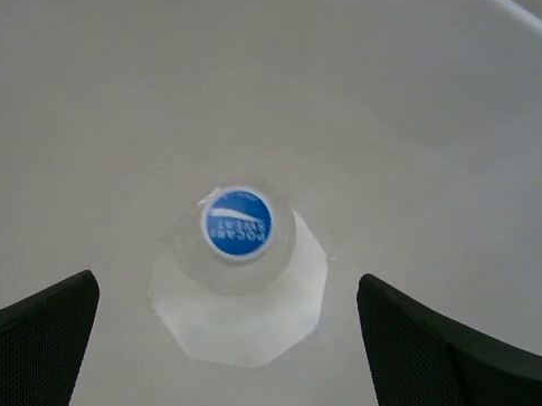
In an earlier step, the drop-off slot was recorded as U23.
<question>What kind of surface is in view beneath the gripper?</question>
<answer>It is a plain, smooth, pale grey or white surface.</answer>
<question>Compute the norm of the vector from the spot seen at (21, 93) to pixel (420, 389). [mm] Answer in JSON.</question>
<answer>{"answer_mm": 139}</answer>
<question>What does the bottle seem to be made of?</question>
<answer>Clear plastic</answer>
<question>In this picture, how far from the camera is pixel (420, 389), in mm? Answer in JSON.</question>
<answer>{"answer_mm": 96}</answer>
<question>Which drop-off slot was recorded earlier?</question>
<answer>Slot U23</answer>
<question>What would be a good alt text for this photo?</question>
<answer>A clear bottle with a blue and white cap, seen from above between two black gripper fingers.</answer>
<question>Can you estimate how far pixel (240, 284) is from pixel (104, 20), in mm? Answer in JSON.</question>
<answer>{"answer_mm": 270}</answer>
